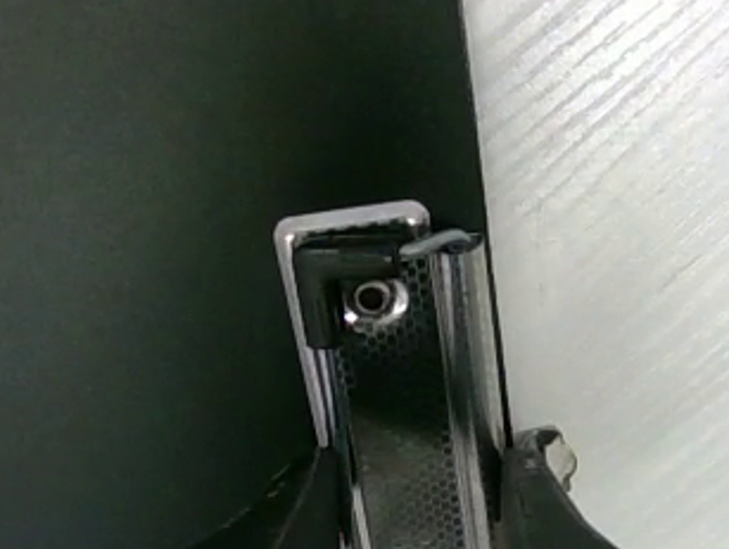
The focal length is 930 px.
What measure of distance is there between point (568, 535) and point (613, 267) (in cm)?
5.5

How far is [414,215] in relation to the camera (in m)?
0.132

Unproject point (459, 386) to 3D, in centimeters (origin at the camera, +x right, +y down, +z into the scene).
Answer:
(1.4, 1.6, 13.4)

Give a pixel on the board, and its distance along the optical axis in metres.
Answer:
[46, 207], 0.137 metres

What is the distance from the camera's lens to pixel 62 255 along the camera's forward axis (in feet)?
0.459

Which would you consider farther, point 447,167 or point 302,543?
point 447,167

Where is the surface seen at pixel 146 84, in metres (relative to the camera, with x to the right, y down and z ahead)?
(-0.029, -0.025, 0.131)

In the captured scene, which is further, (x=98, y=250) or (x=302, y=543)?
(x=98, y=250)

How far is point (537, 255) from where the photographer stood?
0.462 feet

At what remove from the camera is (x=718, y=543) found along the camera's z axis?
0.162 m

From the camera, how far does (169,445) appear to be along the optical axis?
0.496 feet

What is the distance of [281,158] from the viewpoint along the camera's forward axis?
0.443 ft

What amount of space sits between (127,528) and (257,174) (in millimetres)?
65

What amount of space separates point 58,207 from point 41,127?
0.011m

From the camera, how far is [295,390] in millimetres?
148

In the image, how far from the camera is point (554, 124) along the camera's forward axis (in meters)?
0.134

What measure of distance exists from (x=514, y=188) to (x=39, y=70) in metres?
0.067
